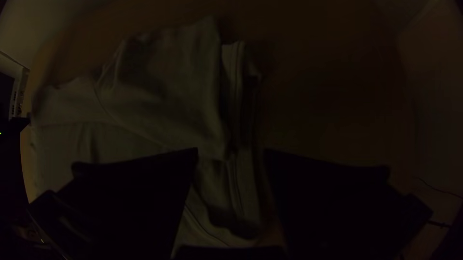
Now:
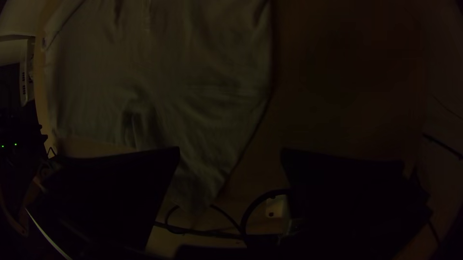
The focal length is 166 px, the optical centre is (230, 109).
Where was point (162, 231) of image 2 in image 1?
out of view
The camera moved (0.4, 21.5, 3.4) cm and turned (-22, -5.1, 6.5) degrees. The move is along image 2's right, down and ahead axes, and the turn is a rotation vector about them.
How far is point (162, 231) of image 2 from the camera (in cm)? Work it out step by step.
Match in image 1: out of view, so can't triangulate
Depth by eye ≈ 26.9 cm
